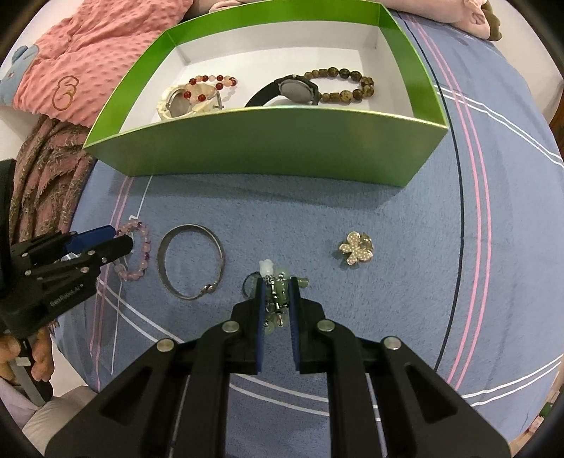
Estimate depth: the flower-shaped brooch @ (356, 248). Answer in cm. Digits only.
13
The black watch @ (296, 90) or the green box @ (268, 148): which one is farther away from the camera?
black watch
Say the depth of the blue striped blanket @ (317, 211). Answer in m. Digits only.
0.15
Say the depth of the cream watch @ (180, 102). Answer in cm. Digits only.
17
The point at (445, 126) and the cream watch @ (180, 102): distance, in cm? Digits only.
22
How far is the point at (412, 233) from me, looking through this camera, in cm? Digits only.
13
